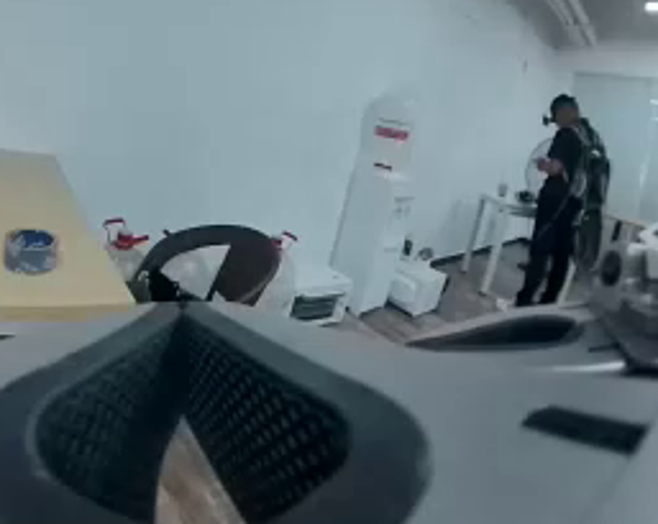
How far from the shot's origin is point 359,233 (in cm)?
255.5

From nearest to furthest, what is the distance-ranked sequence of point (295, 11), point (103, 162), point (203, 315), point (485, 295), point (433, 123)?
point (203, 315) < point (103, 162) < point (295, 11) < point (433, 123) < point (485, 295)

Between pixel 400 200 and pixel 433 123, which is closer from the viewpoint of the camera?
pixel 400 200

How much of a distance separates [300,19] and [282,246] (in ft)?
3.865

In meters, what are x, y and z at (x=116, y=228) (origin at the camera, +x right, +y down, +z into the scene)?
(-0.814, -0.088, 1.382)

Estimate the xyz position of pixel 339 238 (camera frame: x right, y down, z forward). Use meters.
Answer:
(0.066, -0.146, 2.642)

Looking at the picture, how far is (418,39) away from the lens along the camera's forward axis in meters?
2.534

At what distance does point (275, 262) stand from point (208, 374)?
1120 millimetres

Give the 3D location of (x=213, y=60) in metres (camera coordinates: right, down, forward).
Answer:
(-0.463, -0.865, 1.472)

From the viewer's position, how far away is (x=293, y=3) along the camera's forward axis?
5.432 ft

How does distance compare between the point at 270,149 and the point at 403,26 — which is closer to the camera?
the point at 270,149

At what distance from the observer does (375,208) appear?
2470 mm

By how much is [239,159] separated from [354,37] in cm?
104.4

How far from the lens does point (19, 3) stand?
0.803 meters

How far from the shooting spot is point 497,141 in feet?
13.655

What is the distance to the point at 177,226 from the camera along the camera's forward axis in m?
1.711

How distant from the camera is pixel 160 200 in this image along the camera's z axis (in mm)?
1584

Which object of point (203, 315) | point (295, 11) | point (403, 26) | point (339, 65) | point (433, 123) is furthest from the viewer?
point (433, 123)

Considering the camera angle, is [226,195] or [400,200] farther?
[400,200]

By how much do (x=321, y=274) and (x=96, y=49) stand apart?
1.708m

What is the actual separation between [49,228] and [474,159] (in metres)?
3.826

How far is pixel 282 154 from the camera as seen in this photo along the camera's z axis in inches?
78.76

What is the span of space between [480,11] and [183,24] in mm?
2963
